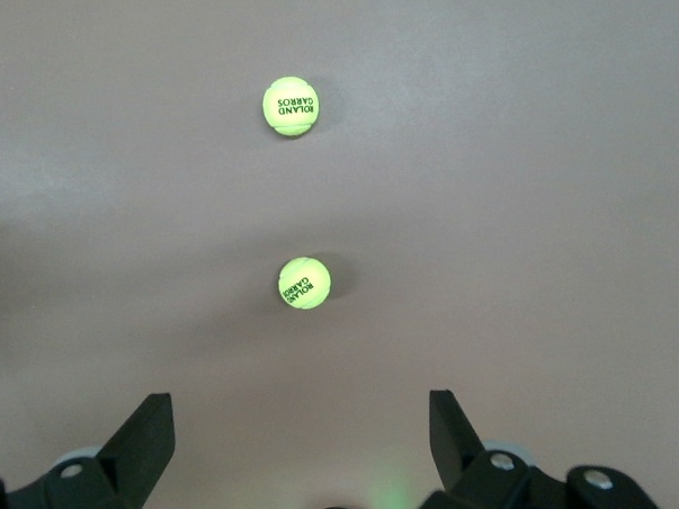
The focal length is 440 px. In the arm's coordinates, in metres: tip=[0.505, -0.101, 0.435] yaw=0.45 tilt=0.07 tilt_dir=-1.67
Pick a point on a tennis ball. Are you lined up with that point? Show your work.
Tennis ball: pixel (291, 106)
Going straight down, the gripper lands at: (330, 228)
Error right in the picture ≈ -0.043 m
Error up in the picture ≈ 0.153 m
Picture right, in the arm's axes = (cos(yaw), sin(yaw)) = (cos(0.45), sin(0.45)) = (0.900, 0.435)
Picture up, in the arm's axes = (-sin(yaw), cos(yaw)) = (-0.435, 0.900)
Move = error right × picture right + error up × picture up = -0.043 × (0.900, 0.435) + 0.153 × (-0.435, 0.900) = (-0.105, 0.119) m
New position = tip + move = (0.505, -0.101) + (-0.105, 0.119) = (0.400, 0.018) m
Length of the move = √((-0.105)² + 0.119²) = 0.159 m
Lined up (within 0.02 m)? 0.159 ≥ 0.02, so no
